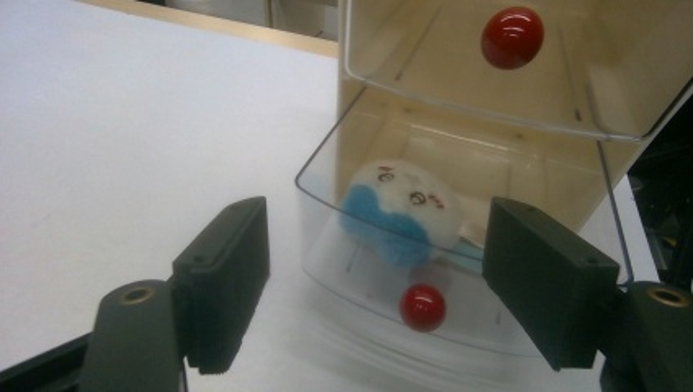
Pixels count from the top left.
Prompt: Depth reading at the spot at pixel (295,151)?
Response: 11.3in

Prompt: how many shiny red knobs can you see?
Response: two

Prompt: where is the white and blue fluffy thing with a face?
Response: in the lower clear drawer

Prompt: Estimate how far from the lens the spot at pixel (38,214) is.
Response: 8.9in

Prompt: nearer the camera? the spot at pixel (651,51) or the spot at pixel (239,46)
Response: the spot at pixel (651,51)

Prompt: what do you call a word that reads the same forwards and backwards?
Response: it's called a palindrome.

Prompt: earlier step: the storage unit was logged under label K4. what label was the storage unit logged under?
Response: it was logged under label K4.

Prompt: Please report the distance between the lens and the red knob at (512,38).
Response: 4.0in

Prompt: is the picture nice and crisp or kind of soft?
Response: it's kind of soft and a bit grainy, though you can still make things out.

